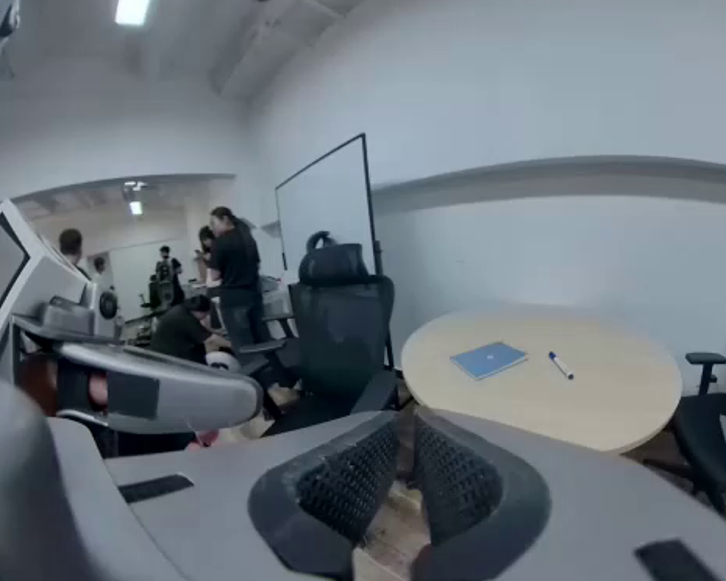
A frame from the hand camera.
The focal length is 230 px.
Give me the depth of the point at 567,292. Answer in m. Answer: About 0.97 metres from the camera.
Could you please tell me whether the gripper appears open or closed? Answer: It appears nearly closed.
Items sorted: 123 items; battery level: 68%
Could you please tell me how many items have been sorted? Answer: 123 items
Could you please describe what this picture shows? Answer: A wide-angle view of a room with a round light wood table, black office chairs, a board on a stand and several people in the background, with grey gripper parts in the foreground.
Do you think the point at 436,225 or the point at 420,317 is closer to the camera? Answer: The point at 436,225, by the look of it.
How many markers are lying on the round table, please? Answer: There is one marker on the round table.
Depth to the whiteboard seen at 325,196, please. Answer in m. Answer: That's 1.57 metres.
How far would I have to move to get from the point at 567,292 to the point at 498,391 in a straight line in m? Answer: ~0.87 metres
